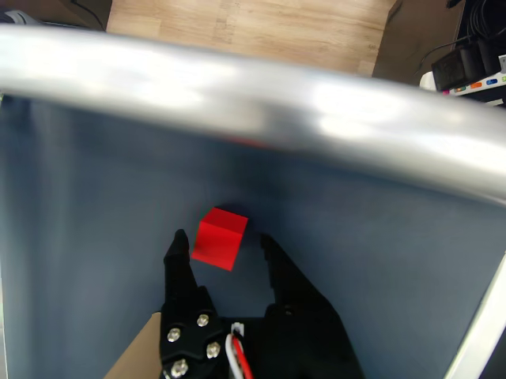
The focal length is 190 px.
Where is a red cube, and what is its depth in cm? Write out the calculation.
Location: (217, 239)
Edge pixels: (210, 264), (227, 212)
Apparent size = √((227 - 210)² + (264 - 212)²) = 55 px
Physical size ≈ 3.6 cm
Depth = focal length × physical size / apparent size = 190 × 3.6 / 55 = 12.4 cm
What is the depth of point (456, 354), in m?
0.14
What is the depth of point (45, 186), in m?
0.17
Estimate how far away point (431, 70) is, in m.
0.39
